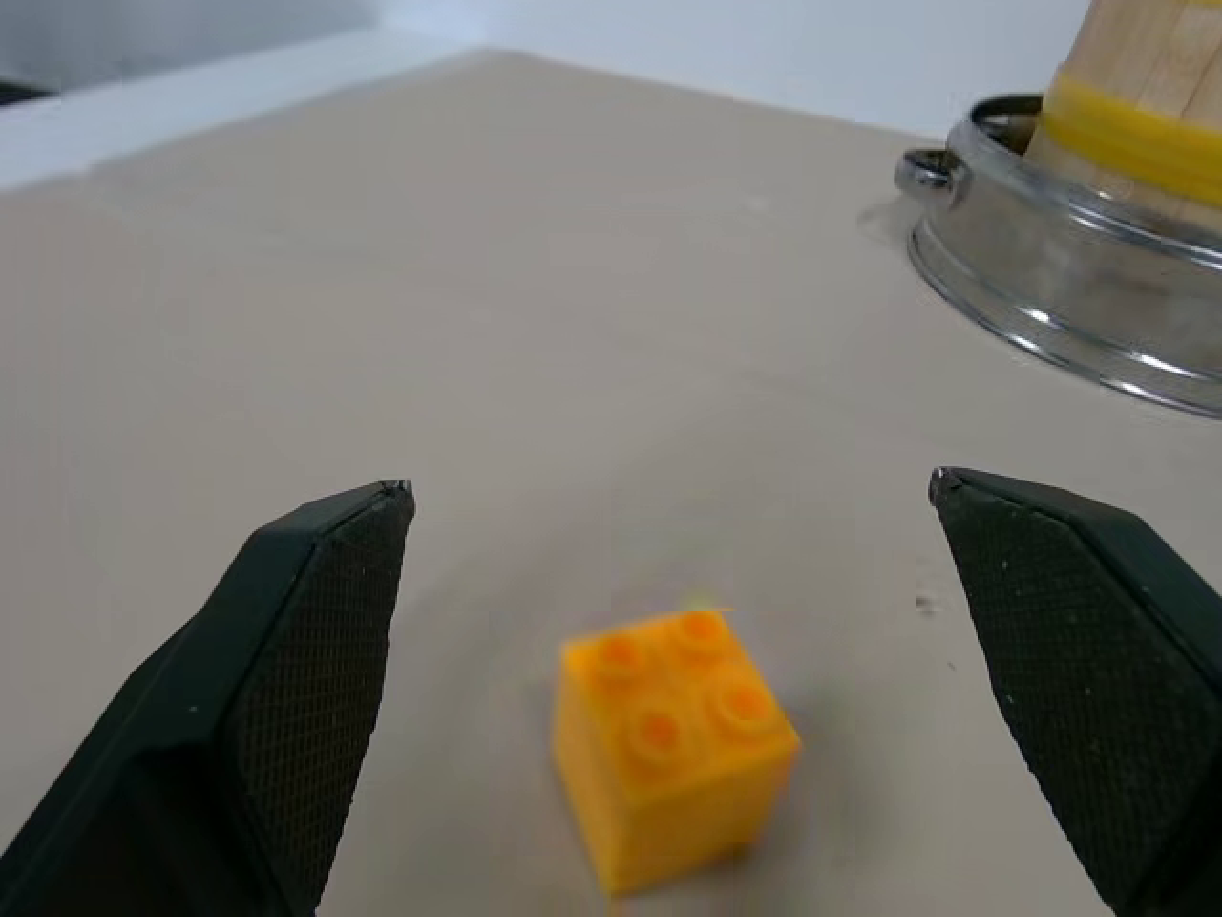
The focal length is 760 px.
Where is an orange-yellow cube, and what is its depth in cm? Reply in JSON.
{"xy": [676, 744], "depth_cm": 12.2}
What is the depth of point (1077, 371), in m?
0.303
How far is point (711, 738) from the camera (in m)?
0.123
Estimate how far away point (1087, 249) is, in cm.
28.5
